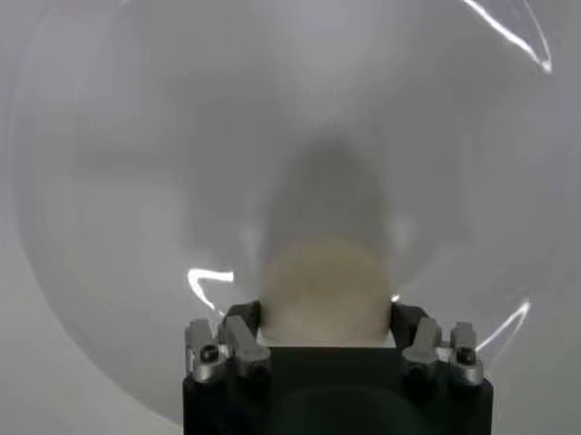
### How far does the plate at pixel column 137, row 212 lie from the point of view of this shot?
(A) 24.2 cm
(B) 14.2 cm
A

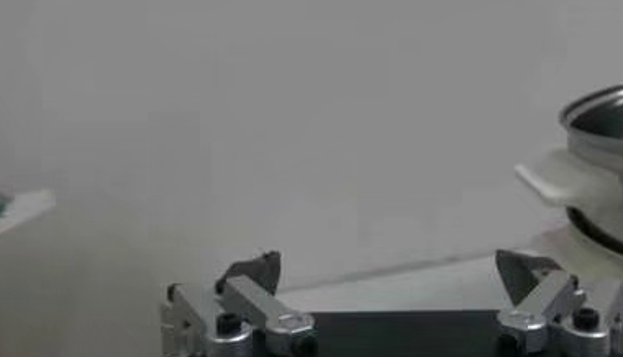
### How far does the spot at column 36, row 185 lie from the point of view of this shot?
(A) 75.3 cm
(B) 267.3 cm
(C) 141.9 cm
A

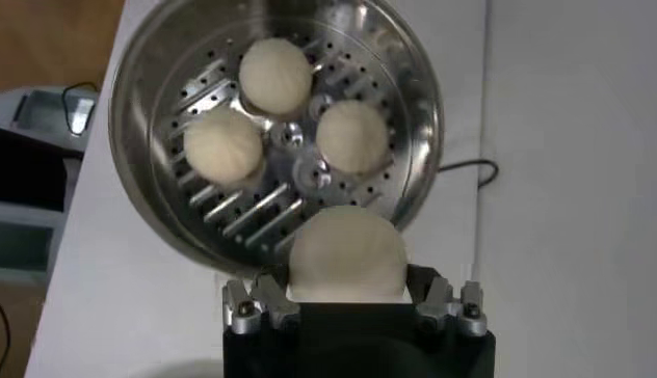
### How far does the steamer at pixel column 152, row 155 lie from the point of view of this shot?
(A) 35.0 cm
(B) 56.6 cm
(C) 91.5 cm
A

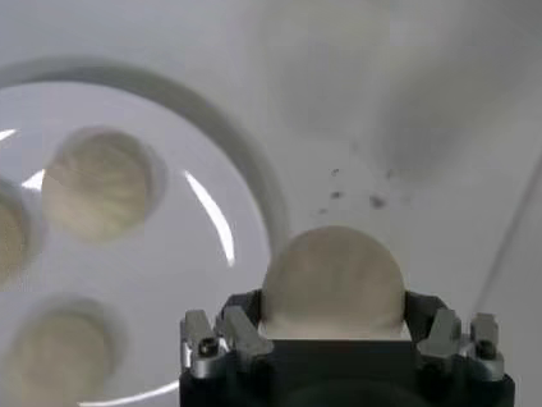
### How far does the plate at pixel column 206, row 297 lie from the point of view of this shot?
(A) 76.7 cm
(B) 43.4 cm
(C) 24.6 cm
B

